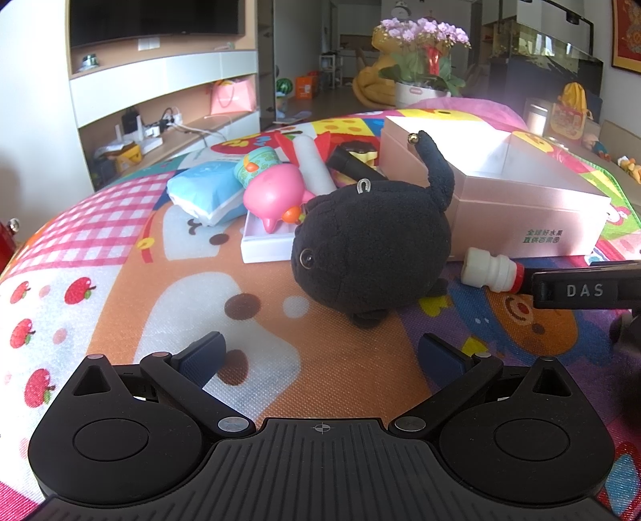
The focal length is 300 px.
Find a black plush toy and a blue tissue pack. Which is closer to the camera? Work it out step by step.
Black plush toy: pixel (371, 249), depth: about 14.0 cm
Blue tissue pack: pixel (206, 190), depth: about 23.0 cm
Depths: 14.0 < 23.0
Closer: black plush toy
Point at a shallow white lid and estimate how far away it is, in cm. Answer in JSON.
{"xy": [267, 243], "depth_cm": 20.4}
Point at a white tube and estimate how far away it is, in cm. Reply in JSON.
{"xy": [315, 166], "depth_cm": 26.4}
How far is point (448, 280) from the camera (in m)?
0.196
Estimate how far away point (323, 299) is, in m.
0.150
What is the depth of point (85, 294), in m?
0.179
